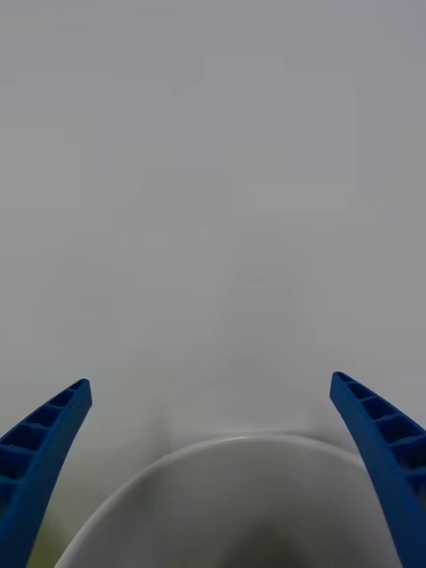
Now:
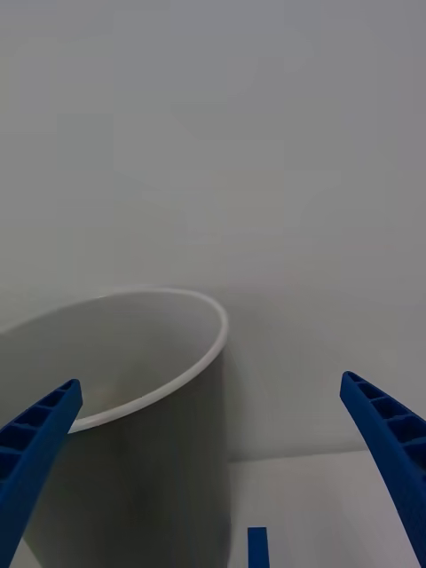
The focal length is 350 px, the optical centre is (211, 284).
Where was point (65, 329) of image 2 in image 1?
[159, 504]
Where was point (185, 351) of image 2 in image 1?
[346, 546]
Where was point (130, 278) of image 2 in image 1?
[255, 422]
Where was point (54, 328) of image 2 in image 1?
[144, 507]
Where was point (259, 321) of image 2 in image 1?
out of view
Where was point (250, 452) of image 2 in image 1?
out of view
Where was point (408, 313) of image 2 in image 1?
out of view
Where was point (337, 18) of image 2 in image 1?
out of view
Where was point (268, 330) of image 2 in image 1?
out of view
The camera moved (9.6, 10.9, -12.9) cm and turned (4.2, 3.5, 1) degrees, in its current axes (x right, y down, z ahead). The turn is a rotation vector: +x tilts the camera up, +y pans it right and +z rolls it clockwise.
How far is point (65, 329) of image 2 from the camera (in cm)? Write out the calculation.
Same point in image 1: (159, 504)
Lens distortion: small
Without the rotation = (159, 504) rotated by (-4.2, -3.5, -1) degrees = (138, 545)
Disparity in y = 545 - 329 = 216 px
Pixels from centre = 545 - 284 = 261 px
Depth = (focal length * move down - pixels from centre * move ahead) / disparity = (350 * 10.9 - 261 * (-12.9)) / 216 = (3815 - (-3366.9)) / 216 = 7181.9 / 216 = 33.2 cm
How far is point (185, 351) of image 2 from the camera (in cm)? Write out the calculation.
Same point in image 1: (346, 546)
Lens distortion: small
Without the rotation = (346, 546) rotated by (-4.2, -3.5, -1) degrees = (334, 579)
Disparity in y = 579 - 351 = 228 px
Pixels from centre = 579 - 284 = 295 px
Depth = (focal length * move down - pixels from centre * move ahead) / disparity = (350 * 10.9 - 295 * (-12.9)) / 228 = (3815 - (-3805.5)) / 228 = 7620.5 / 228 = 33.4 cm
